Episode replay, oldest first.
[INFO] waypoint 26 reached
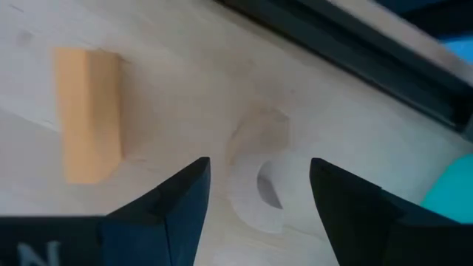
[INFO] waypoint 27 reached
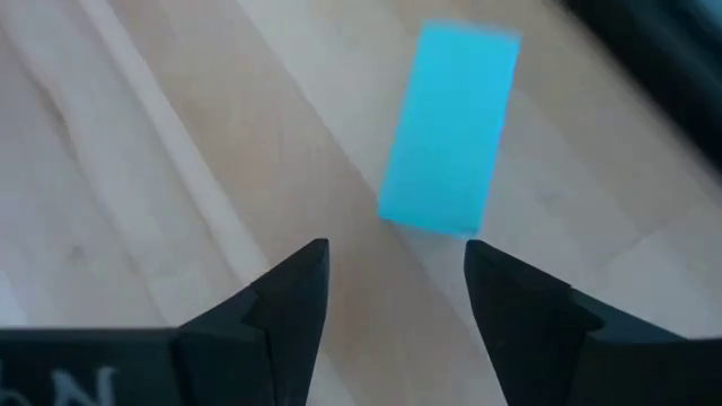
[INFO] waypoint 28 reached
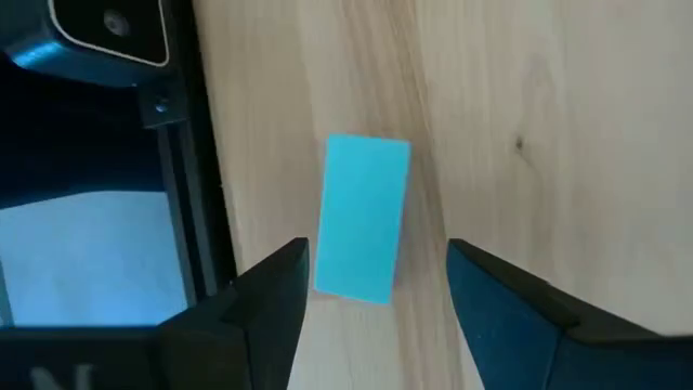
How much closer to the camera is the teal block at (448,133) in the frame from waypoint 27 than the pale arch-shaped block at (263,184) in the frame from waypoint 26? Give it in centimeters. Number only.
4.1

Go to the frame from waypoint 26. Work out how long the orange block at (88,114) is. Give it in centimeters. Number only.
5.9

